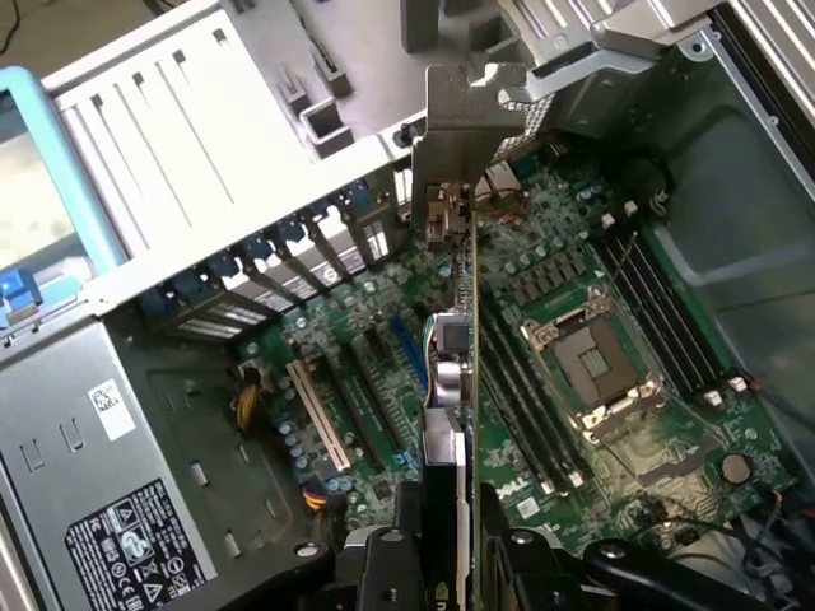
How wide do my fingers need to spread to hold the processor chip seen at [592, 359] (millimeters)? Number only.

47

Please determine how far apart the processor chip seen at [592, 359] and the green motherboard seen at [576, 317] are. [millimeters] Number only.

33

